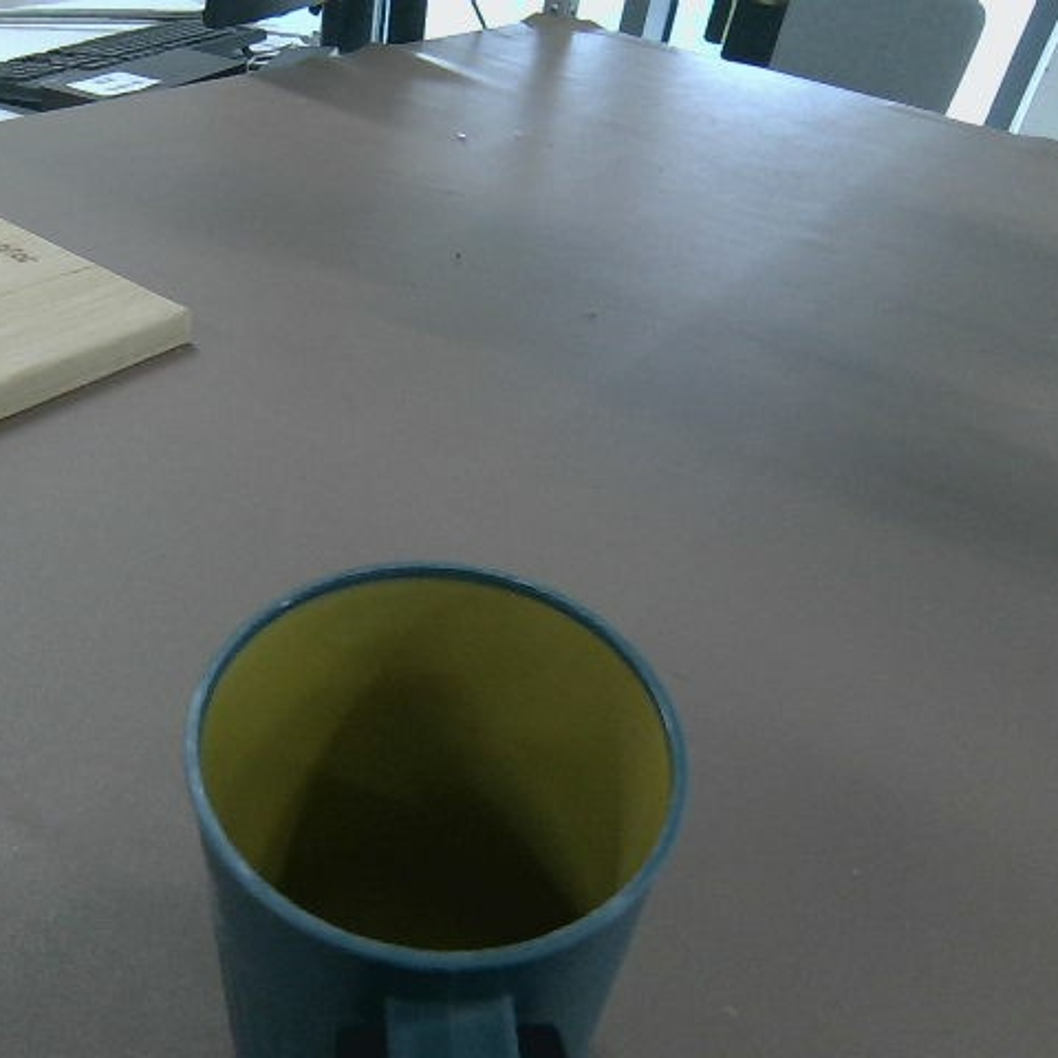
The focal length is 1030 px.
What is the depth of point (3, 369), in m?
0.408
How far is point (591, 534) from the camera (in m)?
0.395
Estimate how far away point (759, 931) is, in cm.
26.2
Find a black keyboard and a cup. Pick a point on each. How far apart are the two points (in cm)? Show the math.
Black keyboard: at (3, 82), depth ≈ 106.1 cm
Cup: at (408, 909), depth ≈ 22.8 cm
Offset in the image plane ≈ 68.0 cm
Depth offset = 106.1 - 22.8 = 83.3 cm
Total distance = √(offset in the image plane² + depth offset²) = √(68.0² + 83.3²) = 107.5 cm
